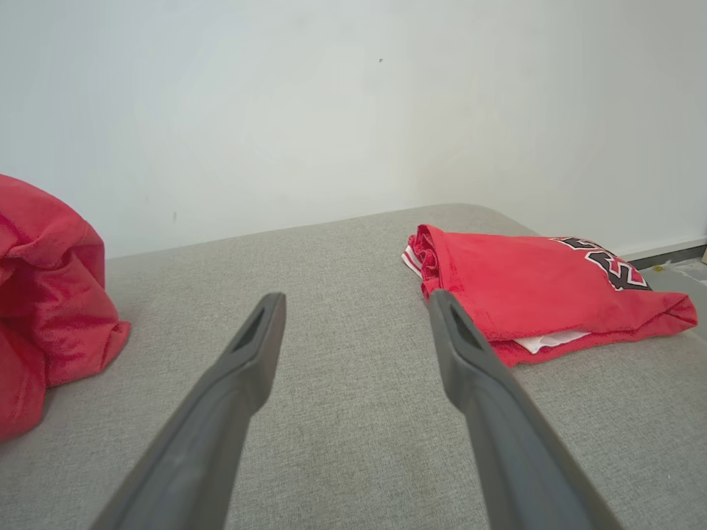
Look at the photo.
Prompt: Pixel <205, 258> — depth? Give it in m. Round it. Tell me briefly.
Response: Pixel <205, 258> sits 0.43 metres from the camera.

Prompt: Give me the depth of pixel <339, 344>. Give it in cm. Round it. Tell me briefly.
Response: Pixel <339, 344> is at a depth of 27 centimetres.

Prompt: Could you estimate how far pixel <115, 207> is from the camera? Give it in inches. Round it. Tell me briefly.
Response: From where the picture was taken, pixel <115, 207> is about 24 inches away.

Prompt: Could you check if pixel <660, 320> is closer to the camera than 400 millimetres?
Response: yes

